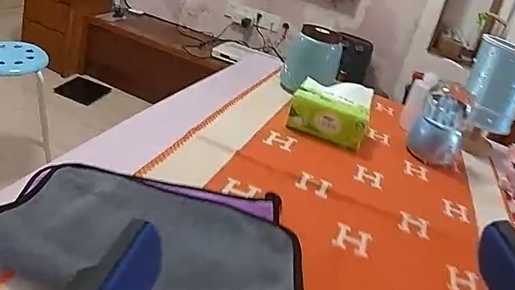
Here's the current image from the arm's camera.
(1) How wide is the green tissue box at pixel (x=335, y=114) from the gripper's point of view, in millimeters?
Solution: Looks like 135 mm.
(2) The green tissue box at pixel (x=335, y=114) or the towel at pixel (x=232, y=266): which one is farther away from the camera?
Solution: The green tissue box, it's more distant.
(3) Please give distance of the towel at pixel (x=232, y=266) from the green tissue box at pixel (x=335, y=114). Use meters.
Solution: 0.378 m
